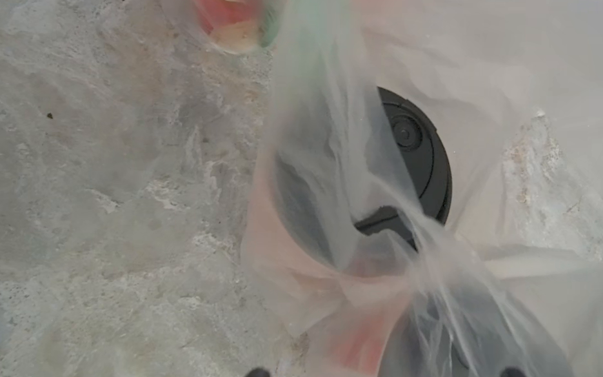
* **the surface at (202, 12)–the surface at (118, 102) distance:** 9.5 centimetres.
* **camera depth of the surface at (125, 166):** 36.1 centimetres.
* **the surface at (202, 12) depth value:** 34.3 centimetres.
* **the surface at (57, 129) range from camera:** 36.0 centimetres.
* **the surface at (268, 308) depth:** 34.9 centimetres.
* **the surface at (199, 129) z distance from camera:** 37.7 centimetres.
* **range to the surface at (118, 102):** 37.2 centimetres.
